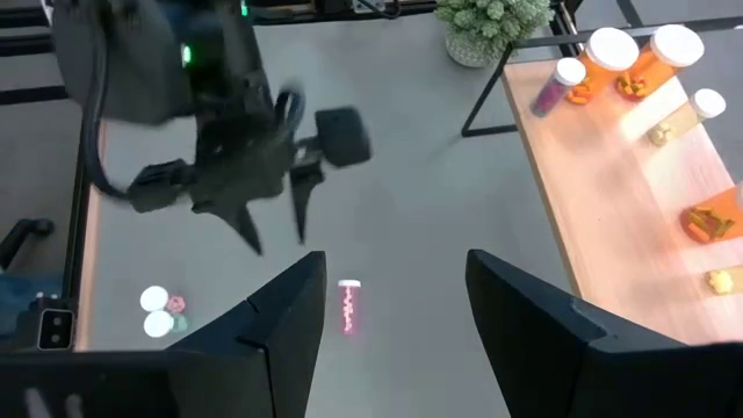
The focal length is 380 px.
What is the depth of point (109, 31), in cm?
17.5
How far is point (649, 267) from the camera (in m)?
0.342
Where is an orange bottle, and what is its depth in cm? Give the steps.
Location: (713, 218)
Edges: (710, 197), (720, 240)
Size in the image = sqrt((720 - 710)^2 + (240 - 197)^2) = 44 px
Real size ≈ 4.1 cm
Depth = focal length * real size / size in the image = 380 * 4.1 / 44 = 35.4 cm
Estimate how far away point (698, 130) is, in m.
0.394
